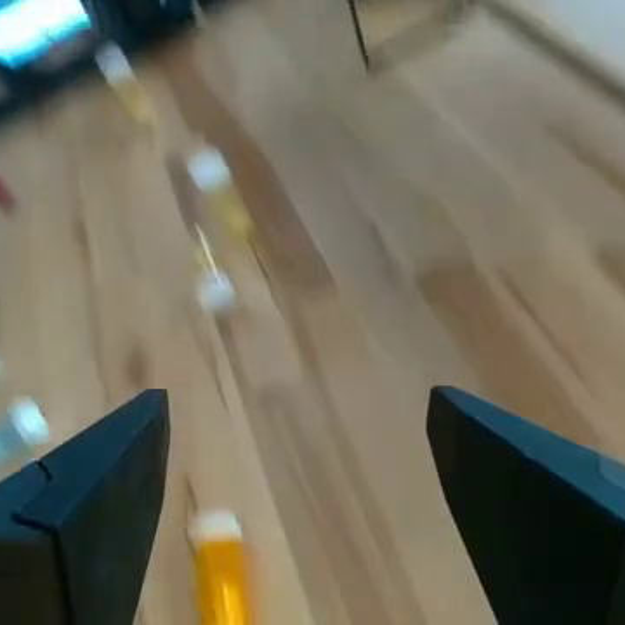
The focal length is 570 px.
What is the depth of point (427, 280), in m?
0.36
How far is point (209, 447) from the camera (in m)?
0.35
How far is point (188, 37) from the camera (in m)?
0.65
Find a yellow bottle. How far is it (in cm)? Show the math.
Location: (214, 530)
Edges: (196, 571), (246, 565)
Size in pixels = √((246 - 196)² + (571 - 565)²) = 50 px
Actual size ≈ 2.8 cm
Depth = focal length · actual size / size in pixels = 570 · 2.8 / 50 = 31.9 cm
